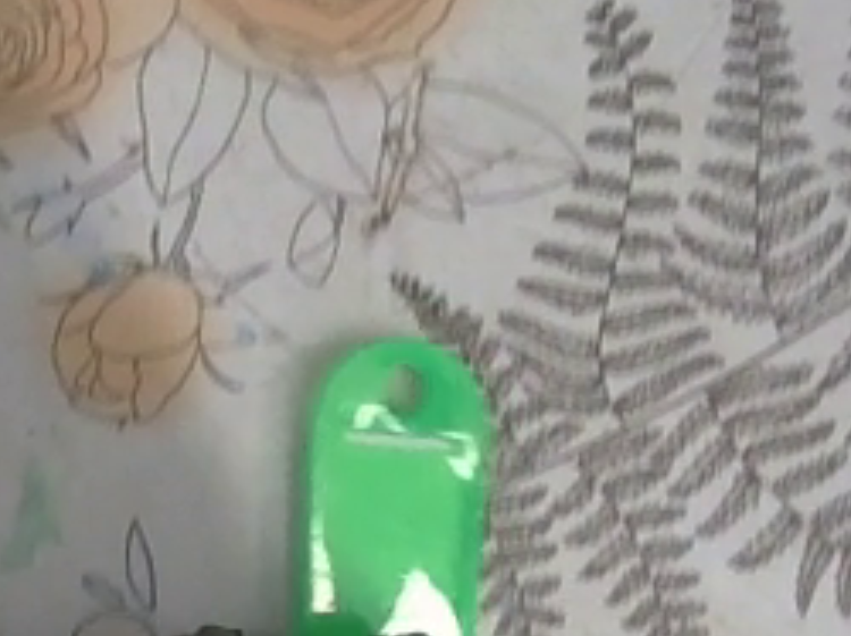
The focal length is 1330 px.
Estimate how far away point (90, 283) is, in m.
0.153
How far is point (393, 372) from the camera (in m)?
0.155
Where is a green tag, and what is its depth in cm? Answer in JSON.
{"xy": [399, 437], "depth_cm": 15.3}
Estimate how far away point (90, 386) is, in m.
0.152
